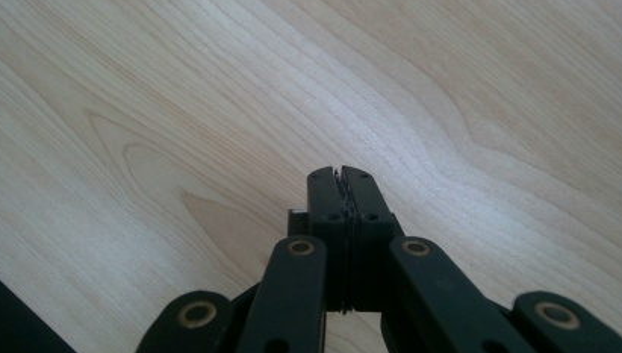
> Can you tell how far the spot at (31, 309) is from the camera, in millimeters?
Around 177 mm.
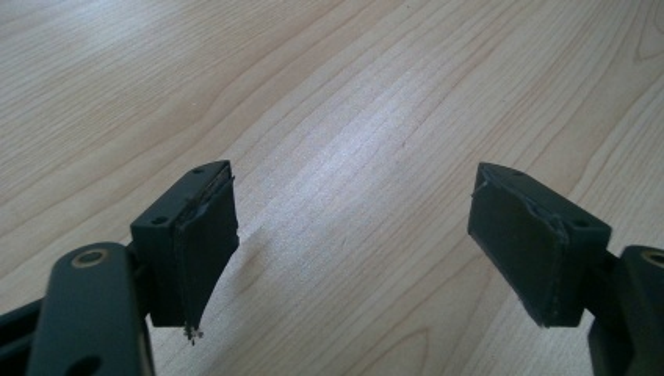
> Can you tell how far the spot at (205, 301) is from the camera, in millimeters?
Around 84 mm.
